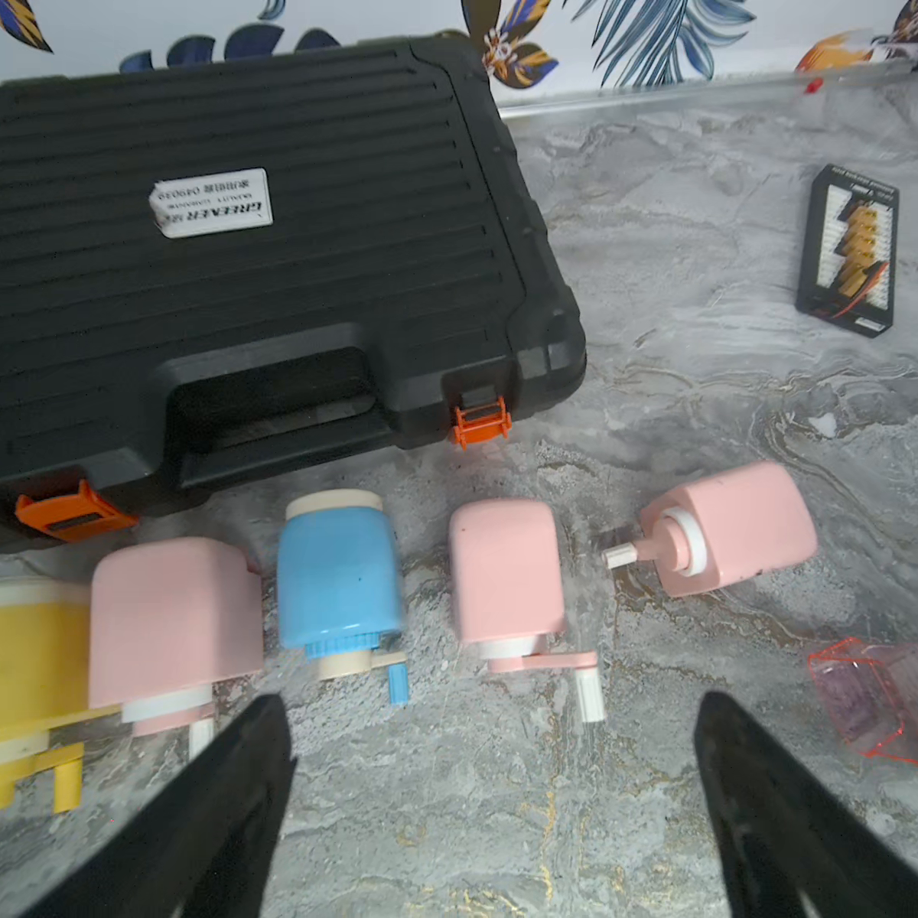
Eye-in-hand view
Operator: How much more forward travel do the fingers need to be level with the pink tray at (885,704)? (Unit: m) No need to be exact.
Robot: Looks like 0.15 m.
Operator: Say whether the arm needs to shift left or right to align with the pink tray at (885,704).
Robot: From what I can see, right.
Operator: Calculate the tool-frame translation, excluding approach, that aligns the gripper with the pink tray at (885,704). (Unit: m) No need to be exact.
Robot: You'd move 0.24 m to the right and 0.19 m down.
